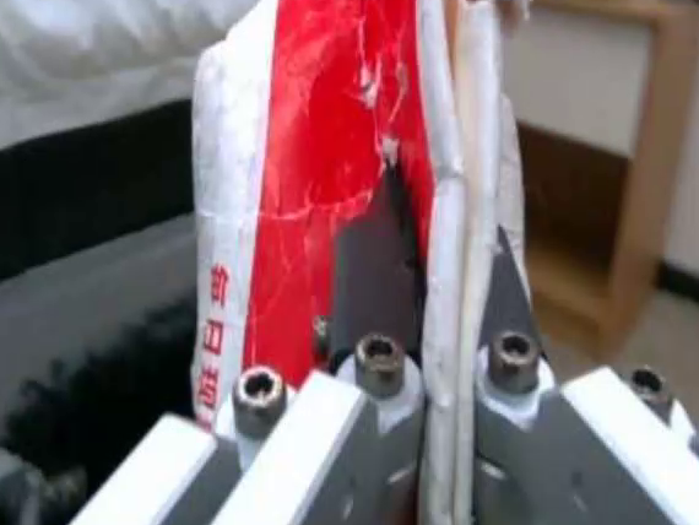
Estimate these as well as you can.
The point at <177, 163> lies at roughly 807 millimetres from the camera.
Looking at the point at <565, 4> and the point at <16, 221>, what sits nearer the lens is the point at <16, 221>.
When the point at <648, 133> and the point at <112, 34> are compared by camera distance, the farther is the point at <648, 133>.
